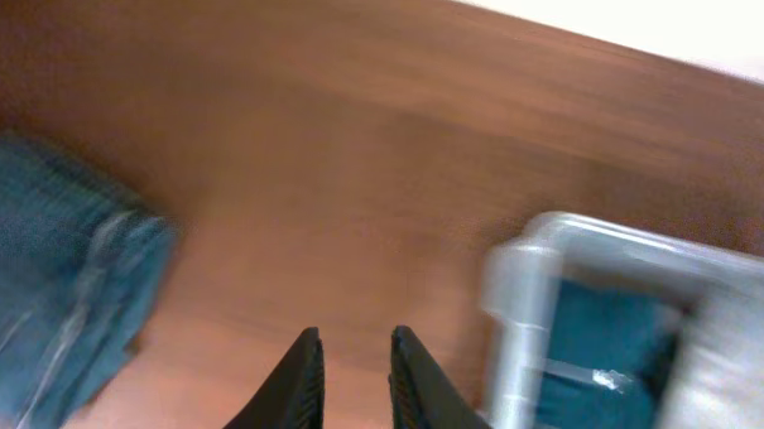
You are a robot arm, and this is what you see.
Query: In the image, to move the blue garment located at (63,246) to the teal garment located at (608,336), is the direction down or up?
Result: down
Query: which way from the teal garment located at (608,336) is the gripper in the image, left or right?
Result: left
Query: Looking at the picture, are the fingertips to the right or to the left of the blue garment located at (63,246)?
Result: right
